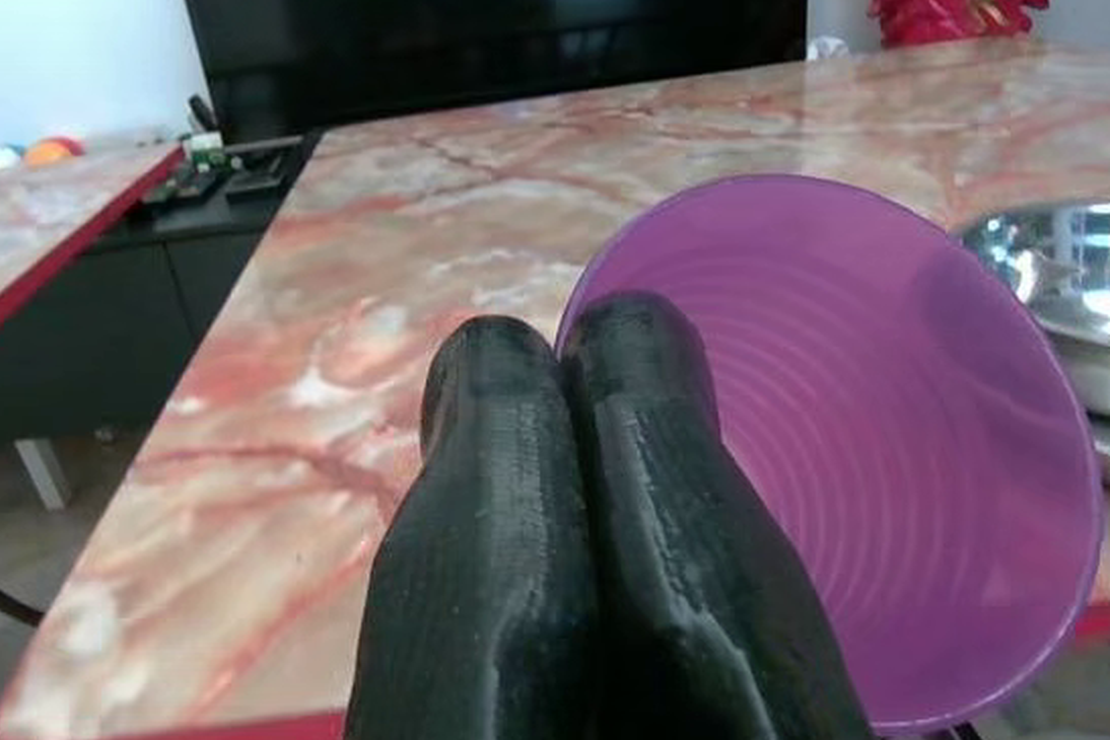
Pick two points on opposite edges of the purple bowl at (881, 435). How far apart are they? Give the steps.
True size ≈ 7.9 cm
Edges: (683, 192), (1056, 650)
Size in the image = √((1056 - 683)² + (650 - 192)²) = 591 px
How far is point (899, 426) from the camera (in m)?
0.141
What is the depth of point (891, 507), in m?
0.139
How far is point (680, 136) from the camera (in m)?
0.779
